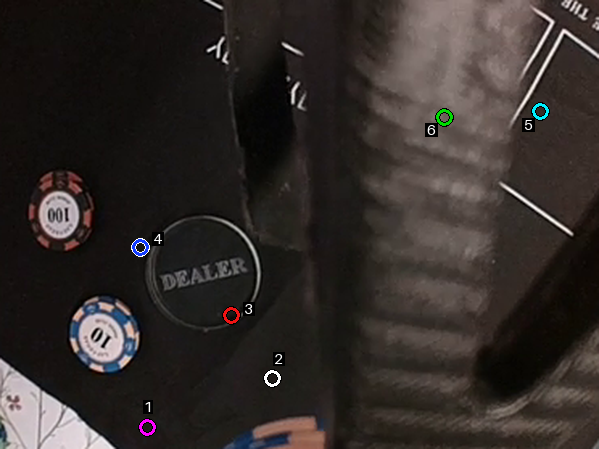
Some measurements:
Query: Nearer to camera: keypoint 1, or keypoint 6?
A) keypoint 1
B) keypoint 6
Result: B)
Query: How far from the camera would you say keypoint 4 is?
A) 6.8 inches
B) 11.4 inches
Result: B)
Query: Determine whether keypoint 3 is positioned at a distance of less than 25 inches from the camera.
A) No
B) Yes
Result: B)
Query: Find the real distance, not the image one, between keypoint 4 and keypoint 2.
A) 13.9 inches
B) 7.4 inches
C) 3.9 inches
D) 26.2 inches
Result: C)
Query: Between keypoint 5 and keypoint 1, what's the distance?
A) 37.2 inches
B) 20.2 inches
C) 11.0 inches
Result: C)
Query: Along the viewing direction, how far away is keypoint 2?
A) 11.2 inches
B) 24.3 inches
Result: A)
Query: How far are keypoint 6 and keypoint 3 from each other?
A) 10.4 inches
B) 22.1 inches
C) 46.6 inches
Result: A)
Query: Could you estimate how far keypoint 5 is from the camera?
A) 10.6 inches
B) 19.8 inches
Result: A)
